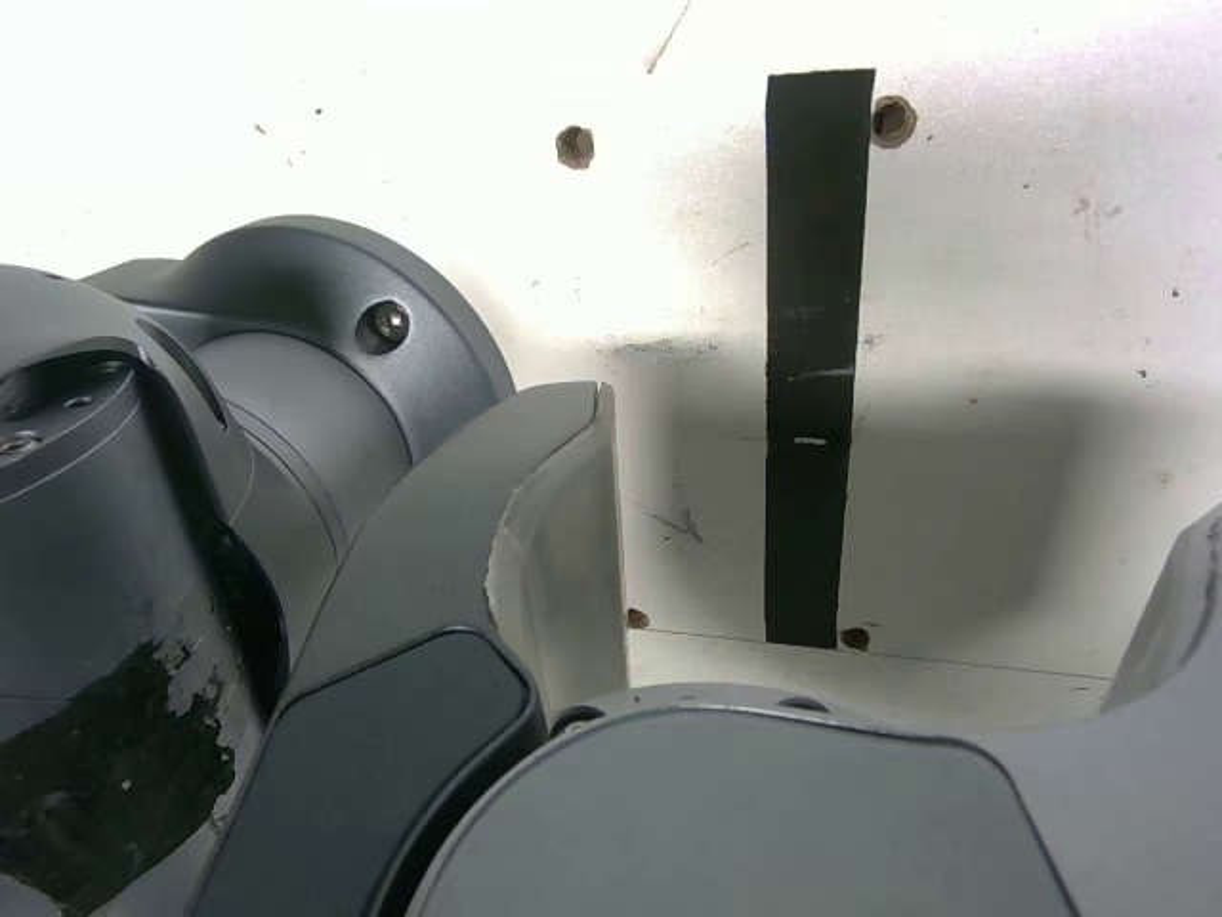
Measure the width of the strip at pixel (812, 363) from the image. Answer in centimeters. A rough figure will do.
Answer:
2 cm, roughly.
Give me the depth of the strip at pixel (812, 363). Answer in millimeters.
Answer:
Roughly 172 mm from the viewpoint.
